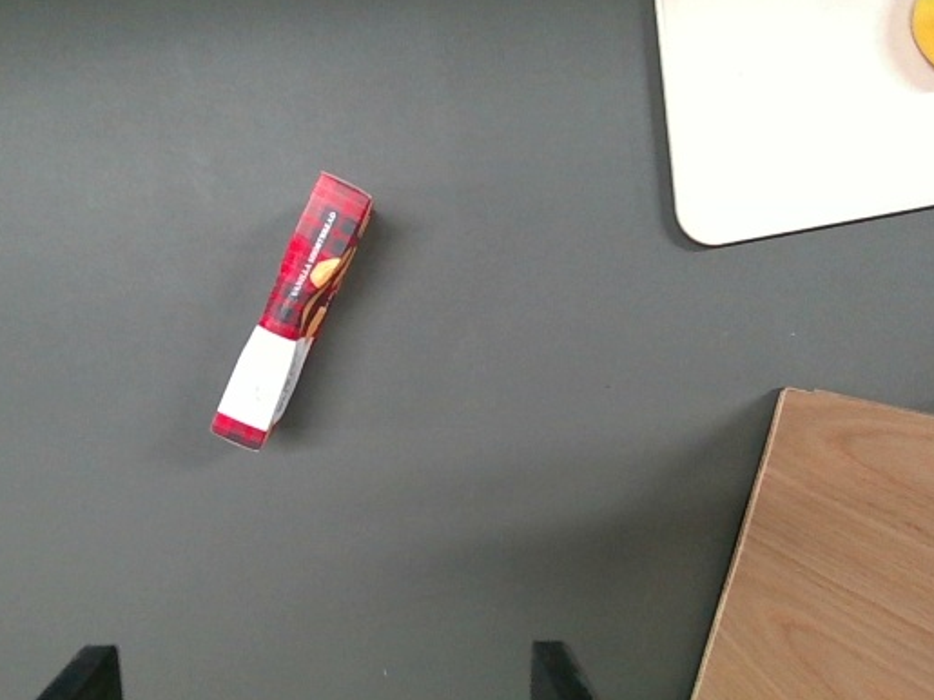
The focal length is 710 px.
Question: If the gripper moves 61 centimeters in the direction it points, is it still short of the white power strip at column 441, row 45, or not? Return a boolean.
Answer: I can't spot any white power strip.

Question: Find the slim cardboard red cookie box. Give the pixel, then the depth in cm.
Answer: column 294, row 312, 54.3 centimeters

